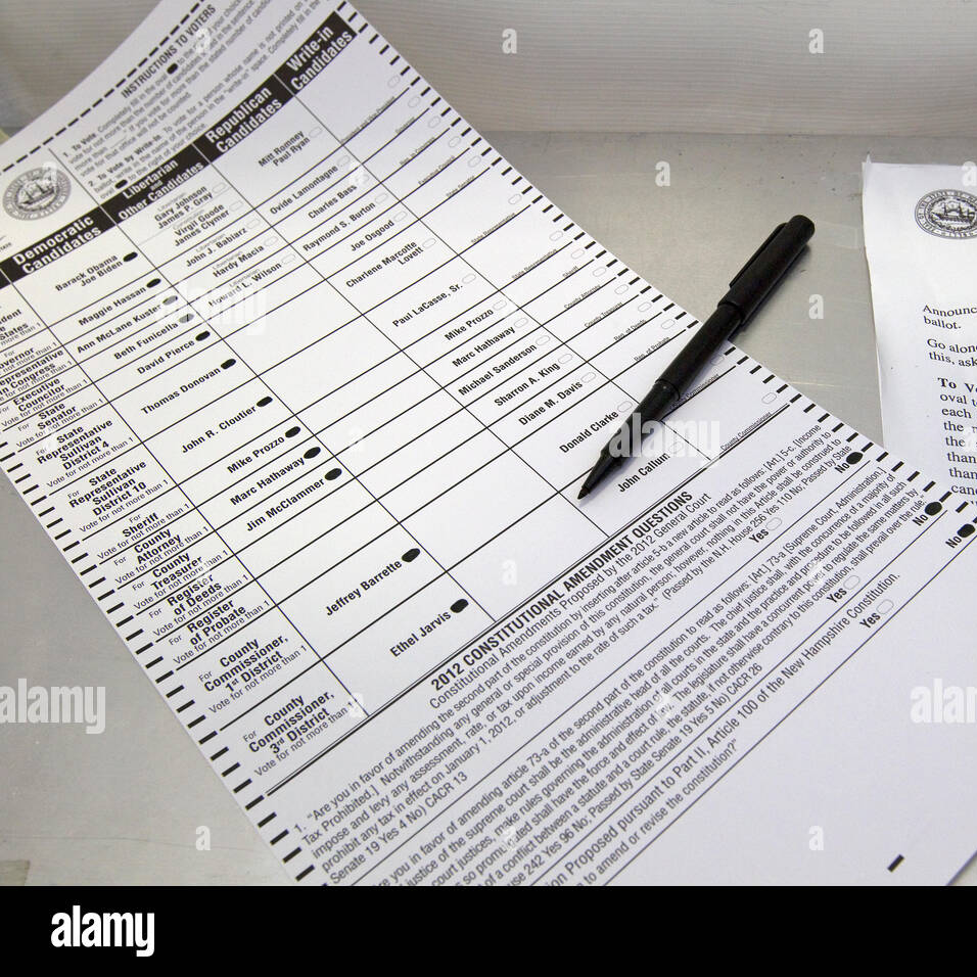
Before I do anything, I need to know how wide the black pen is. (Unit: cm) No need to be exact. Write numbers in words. One centimetre
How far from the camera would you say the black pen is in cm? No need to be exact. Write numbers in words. Forty-eight centimetres
